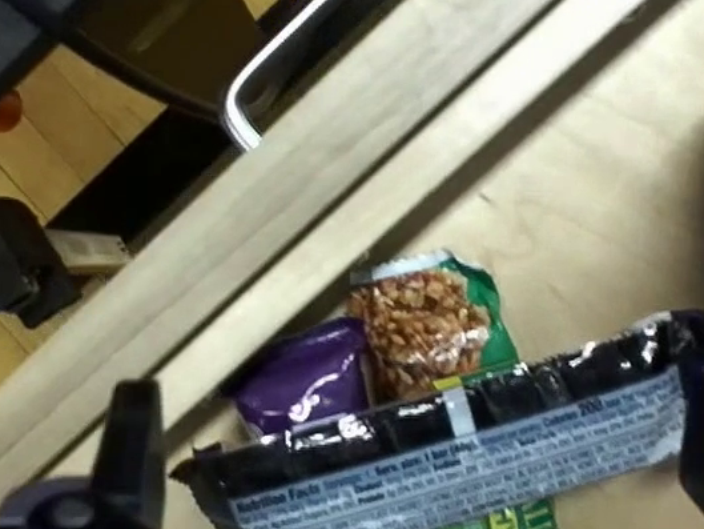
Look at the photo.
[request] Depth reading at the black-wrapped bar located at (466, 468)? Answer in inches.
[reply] 10.8 inches.
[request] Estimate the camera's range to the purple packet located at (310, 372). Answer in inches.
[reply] 11.3 inches.
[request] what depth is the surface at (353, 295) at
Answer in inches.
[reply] 12.1 inches.
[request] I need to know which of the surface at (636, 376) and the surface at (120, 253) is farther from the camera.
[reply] The surface at (120, 253).
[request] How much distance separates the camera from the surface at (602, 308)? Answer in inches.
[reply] 12.4 inches.
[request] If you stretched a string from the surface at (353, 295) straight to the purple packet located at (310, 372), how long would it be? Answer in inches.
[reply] 1.3 inches.
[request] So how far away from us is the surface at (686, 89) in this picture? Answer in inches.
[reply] 12.2 inches.
